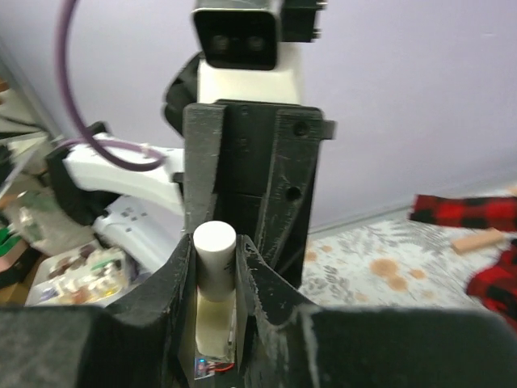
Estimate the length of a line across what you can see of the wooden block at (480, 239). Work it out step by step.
Actual size ≈ 8.2 cm
Edge pixels: (453, 249), (502, 233)
Size in pixels = √((502 - 453)² + (249 - 233)²) = 52 px
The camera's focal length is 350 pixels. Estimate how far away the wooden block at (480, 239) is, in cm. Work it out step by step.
Distance from the camera = focal length · actual size / size in pixels = 350 · 8.2 / 52 = 55.2 cm
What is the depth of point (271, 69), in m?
0.190
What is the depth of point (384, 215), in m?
0.748
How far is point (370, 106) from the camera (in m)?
0.688
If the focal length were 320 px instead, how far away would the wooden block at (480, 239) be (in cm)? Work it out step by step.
Distance from the camera = focal length · actual size / size in pixels = 320 · 8.2 / 52 = 50.5 cm
